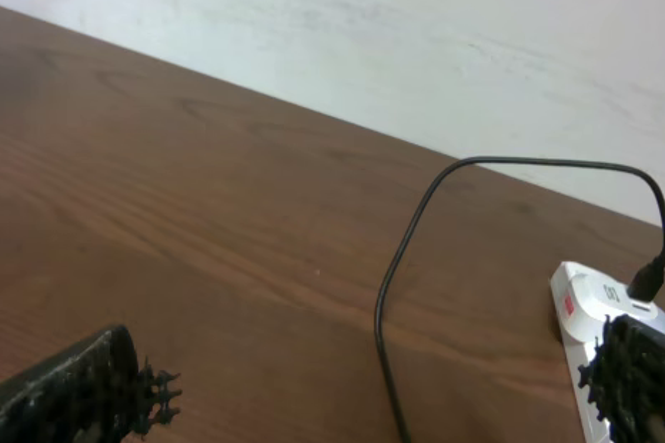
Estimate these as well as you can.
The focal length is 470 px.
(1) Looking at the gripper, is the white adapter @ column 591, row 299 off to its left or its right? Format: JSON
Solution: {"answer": "right"}
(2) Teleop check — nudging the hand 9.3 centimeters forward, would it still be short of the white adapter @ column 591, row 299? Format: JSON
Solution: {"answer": true}
